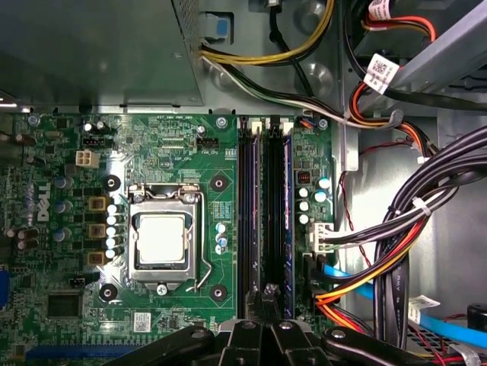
Q: I'm curious how wide the CPU socket at (166, 211) is.
a: 0.023 metres b: 0.049 metres c: 0.033 metres
A: b
Q: How far into the scene is the CPU socket at (166, 211), counting from the camera?
a: 0.046 metres b: 0.124 metres c: 0.075 metres d: 0.205 metres
A: d
